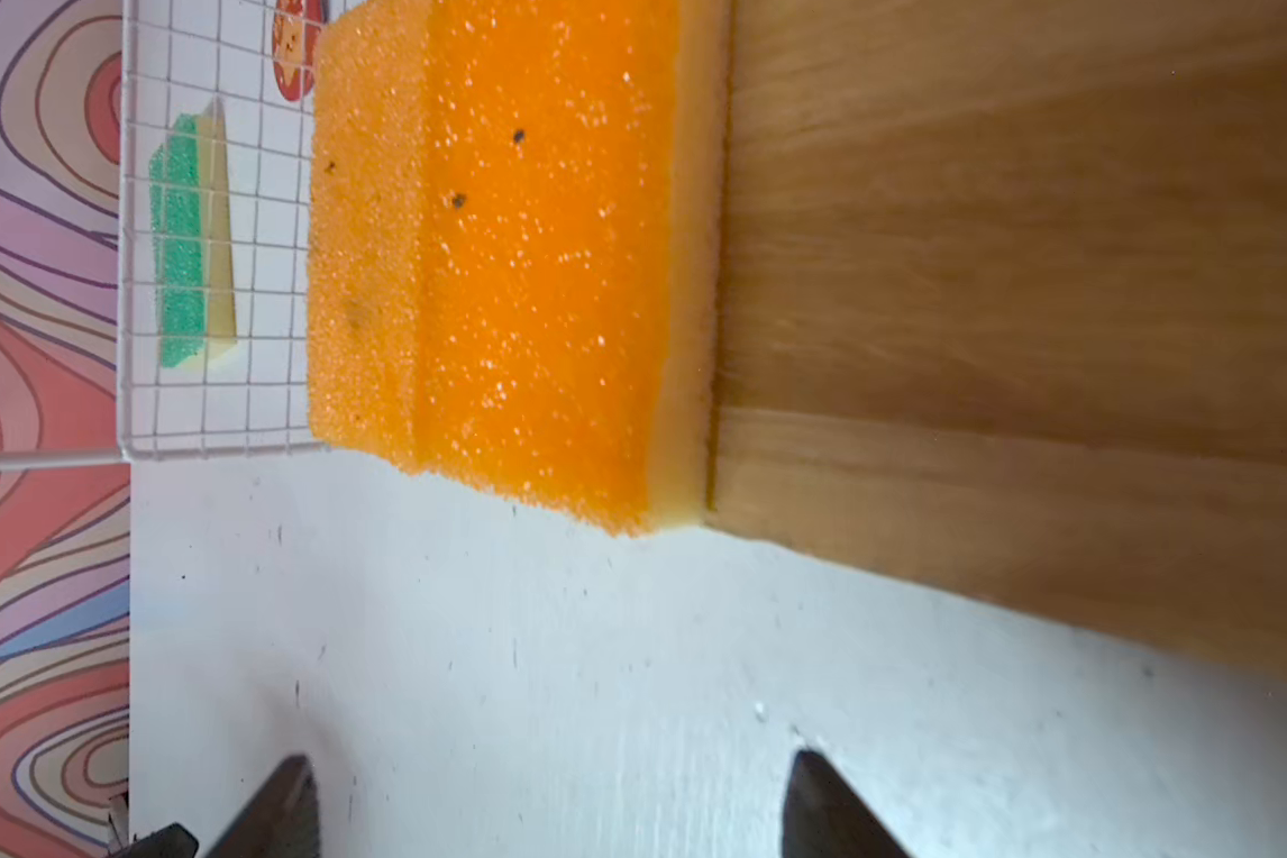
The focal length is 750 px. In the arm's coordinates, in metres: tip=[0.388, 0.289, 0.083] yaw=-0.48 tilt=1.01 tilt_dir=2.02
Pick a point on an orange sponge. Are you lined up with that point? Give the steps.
Orange sponge: at (517, 145)
Spot straight below the gripper: (821, 677)
Gap right in the picture ~ -0.043 m
Gap up in the picture ~ 0.096 m
Picture right, in the arm's axes = (cos(yaw), sin(yaw)) = (cos(-0.48), sin(-0.48)) = (0.887, -0.462)
Picture up, in the arm's axes = (-sin(yaw), cos(yaw)) = (0.462, 0.887)
Move = gap right * picture right + gap up * picture up = -0.043 * (0.887, -0.462) + 0.096 * (0.462, 0.887) = (0.006, 0.105) m
New position = tip + move = (0.388, 0.289) + (0.006, 0.105) = (0.394, 0.394) m
Length of the move = sqrt(0.006**2 + 0.105**2) = 0.105 m
Lined up (within 0.02 m)? 0.105 >= 0.02, so no
